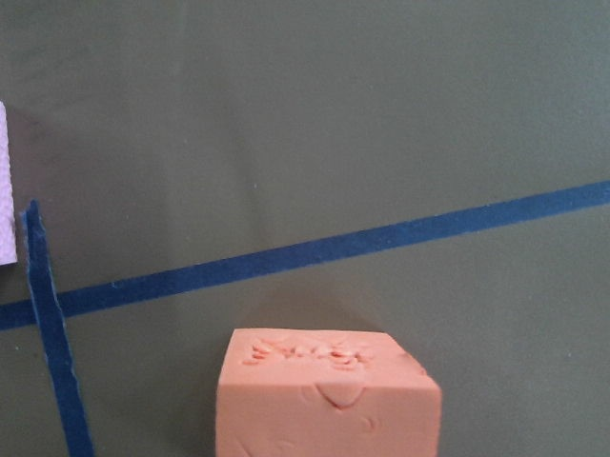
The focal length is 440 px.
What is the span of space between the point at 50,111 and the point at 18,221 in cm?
4.3

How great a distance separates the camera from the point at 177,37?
168 millimetres

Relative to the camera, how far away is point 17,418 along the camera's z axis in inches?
6.56

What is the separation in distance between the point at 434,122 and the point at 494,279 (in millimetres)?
69

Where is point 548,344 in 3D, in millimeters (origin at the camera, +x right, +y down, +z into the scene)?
(102, 47, 185)

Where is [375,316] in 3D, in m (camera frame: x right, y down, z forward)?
(0.028, 0.034, 0.178)

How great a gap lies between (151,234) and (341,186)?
76mm

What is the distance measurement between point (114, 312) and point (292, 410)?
88 mm

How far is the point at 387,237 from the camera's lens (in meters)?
0.178

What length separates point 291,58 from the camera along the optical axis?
17.2cm

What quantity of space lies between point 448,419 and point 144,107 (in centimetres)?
17.4

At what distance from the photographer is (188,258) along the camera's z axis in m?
0.171

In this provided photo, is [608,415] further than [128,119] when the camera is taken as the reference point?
Yes

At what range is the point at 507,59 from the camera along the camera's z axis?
18.0 cm

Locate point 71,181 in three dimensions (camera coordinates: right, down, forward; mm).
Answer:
(-88, -19, 167)

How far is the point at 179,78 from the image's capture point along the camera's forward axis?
0.169 m

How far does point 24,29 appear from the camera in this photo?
16.3cm

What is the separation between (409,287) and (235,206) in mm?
77

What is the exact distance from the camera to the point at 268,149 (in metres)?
0.173
